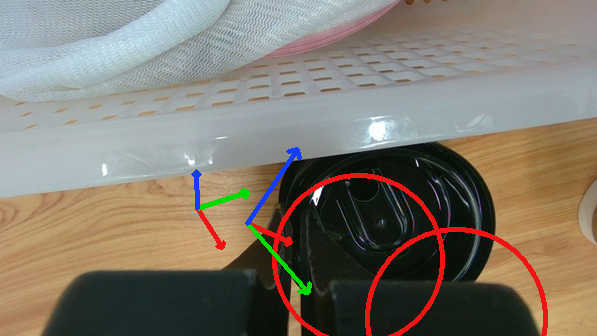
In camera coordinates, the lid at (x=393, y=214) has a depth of 5.6 inches.
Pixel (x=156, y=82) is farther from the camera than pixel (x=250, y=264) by 1.1 inches.
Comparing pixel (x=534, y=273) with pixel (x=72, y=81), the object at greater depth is pixel (x=534, y=273).
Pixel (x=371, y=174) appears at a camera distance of 5.6 inches.
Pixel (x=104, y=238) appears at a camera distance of 7.5 inches.
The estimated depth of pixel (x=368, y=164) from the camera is 5.6 inches.
